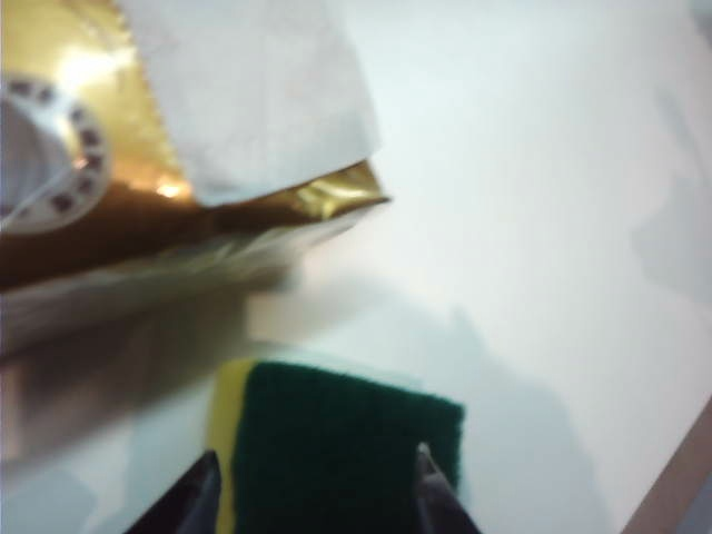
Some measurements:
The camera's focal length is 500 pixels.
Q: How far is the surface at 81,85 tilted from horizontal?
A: 4°
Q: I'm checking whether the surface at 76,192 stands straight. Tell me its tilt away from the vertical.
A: 69°
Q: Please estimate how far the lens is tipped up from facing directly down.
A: 38°
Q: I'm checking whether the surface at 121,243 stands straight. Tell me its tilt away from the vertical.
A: 37°
